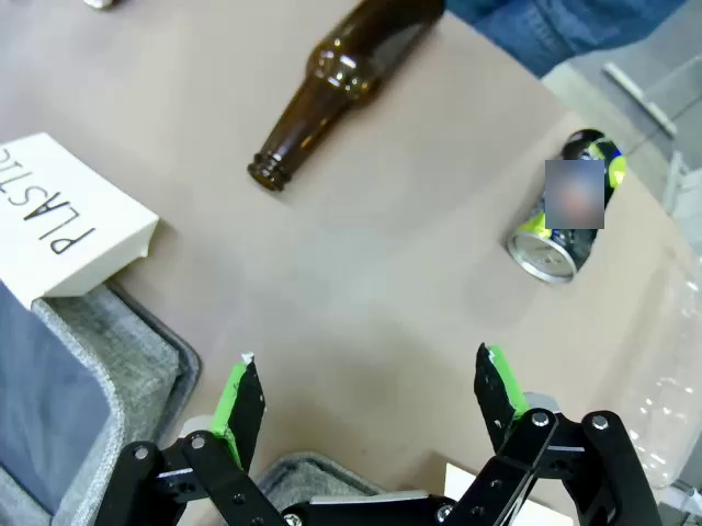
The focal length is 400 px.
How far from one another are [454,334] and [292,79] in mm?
161

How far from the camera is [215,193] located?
0.645ft

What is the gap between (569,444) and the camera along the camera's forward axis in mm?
87

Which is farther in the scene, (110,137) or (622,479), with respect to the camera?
(110,137)

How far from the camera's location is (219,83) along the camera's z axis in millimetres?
204

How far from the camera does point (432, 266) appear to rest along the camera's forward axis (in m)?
0.190

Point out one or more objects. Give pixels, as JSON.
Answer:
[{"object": "dark can", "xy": [545, 250]}]

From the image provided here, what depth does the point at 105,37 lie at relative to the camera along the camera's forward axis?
21.2cm

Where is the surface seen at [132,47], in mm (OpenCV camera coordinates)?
(-139, -151, 209)

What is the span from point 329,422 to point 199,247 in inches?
4.22

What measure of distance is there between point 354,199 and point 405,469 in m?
0.134

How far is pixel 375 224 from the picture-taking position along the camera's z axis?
7.65 inches

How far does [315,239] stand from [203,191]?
0.065 meters

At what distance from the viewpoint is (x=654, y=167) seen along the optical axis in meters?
1.098

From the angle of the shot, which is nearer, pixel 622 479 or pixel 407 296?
pixel 622 479

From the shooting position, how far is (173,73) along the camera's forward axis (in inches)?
8.09

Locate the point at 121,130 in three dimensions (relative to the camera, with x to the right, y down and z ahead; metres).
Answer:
(-0.132, -0.086, 0.203)
